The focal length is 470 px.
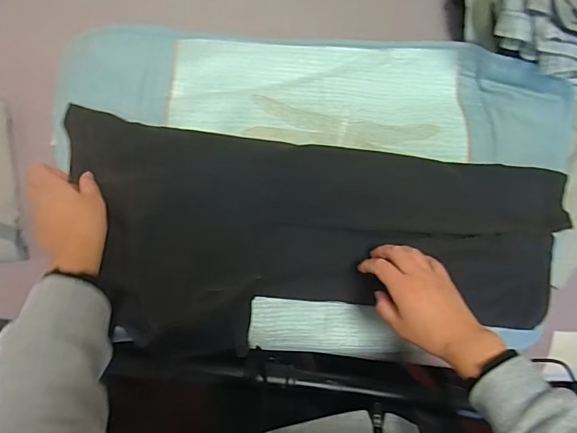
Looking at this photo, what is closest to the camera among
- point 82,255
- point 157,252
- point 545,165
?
point 82,255

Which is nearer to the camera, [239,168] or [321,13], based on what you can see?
[239,168]

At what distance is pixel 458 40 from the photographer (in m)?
0.68

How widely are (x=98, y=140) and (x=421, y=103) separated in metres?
0.44

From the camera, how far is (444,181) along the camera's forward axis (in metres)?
0.64

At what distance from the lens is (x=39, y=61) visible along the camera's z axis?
66.5 centimetres

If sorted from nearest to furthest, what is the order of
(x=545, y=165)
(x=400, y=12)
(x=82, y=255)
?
(x=82, y=255) < (x=545, y=165) < (x=400, y=12)

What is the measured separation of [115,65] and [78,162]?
14.3cm

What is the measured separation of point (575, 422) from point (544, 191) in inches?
13.16

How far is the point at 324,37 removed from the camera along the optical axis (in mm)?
735

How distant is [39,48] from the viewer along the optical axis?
0.66 m

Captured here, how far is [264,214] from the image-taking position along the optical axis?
605mm

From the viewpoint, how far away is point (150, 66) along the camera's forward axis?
2.183 feet

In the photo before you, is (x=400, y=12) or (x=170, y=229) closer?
(x=170, y=229)

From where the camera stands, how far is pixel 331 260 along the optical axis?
0.63m

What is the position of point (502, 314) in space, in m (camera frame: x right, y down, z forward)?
(0.289, 0.131, 0.613)

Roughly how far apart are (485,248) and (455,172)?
11.2cm

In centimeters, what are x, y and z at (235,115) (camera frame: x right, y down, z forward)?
(-7.1, -13.7, 64.4)

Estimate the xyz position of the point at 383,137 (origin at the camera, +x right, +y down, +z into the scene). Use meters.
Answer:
(0.134, -0.110, 0.654)

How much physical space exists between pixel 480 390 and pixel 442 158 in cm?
32.6

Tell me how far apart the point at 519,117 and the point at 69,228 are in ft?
1.99

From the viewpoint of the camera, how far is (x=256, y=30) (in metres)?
0.72

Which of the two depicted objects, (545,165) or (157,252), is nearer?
(157,252)
